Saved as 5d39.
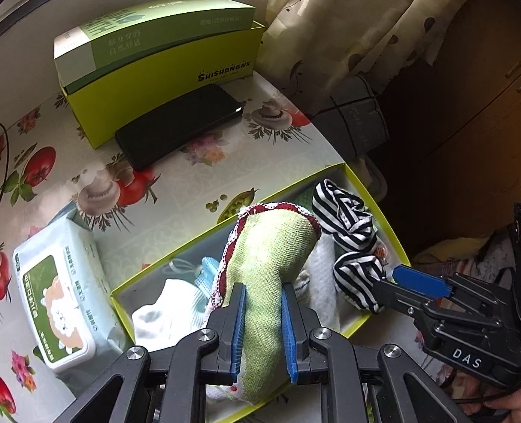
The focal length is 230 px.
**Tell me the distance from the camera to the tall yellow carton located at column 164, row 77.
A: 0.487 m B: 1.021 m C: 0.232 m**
C

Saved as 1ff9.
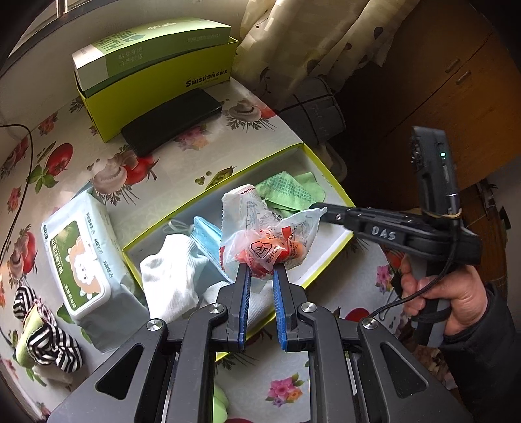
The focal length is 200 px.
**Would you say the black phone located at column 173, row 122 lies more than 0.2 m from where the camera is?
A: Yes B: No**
A

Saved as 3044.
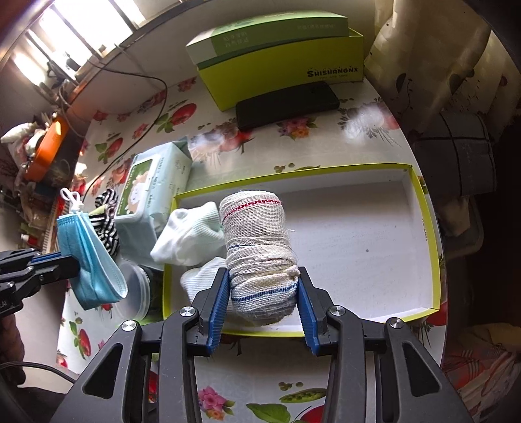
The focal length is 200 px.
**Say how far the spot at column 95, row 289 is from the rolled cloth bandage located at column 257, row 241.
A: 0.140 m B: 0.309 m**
A

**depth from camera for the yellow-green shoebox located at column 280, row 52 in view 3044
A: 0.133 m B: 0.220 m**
B

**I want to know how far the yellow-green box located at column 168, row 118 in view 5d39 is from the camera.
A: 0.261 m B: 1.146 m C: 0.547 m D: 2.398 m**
A

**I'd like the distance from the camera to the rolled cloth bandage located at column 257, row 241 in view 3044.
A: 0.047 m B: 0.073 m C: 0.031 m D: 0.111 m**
D

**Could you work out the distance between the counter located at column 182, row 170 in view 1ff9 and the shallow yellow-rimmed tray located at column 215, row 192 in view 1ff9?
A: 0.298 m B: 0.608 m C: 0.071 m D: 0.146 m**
C

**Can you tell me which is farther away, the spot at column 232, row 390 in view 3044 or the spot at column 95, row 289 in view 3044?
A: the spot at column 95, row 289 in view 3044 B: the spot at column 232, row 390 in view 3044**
B

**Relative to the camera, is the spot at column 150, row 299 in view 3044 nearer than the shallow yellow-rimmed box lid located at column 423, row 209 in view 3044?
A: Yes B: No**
B

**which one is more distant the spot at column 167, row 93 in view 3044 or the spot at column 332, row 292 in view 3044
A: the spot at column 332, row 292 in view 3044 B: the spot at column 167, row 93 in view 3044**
B

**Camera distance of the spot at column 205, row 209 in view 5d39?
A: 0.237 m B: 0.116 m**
A

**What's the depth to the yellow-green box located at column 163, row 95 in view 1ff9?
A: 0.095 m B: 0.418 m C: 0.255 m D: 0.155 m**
C

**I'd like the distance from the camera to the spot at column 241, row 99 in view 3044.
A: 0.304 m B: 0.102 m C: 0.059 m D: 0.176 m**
A

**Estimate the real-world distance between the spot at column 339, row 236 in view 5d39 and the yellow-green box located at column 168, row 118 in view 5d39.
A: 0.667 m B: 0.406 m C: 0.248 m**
C

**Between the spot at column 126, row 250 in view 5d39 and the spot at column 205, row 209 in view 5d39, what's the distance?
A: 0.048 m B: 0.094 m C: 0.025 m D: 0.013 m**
B

